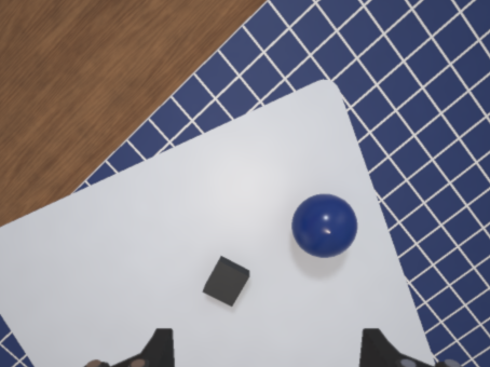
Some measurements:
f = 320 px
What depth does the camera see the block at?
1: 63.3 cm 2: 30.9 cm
2
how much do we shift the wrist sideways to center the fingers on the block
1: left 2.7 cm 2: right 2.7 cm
1
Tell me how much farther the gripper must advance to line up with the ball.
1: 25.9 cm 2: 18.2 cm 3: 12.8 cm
3
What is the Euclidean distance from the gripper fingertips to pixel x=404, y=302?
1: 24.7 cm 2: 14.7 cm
1
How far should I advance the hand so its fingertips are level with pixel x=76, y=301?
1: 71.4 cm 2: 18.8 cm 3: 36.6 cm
2
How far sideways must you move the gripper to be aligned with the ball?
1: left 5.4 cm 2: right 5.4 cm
2
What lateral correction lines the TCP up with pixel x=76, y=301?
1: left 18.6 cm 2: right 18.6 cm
1
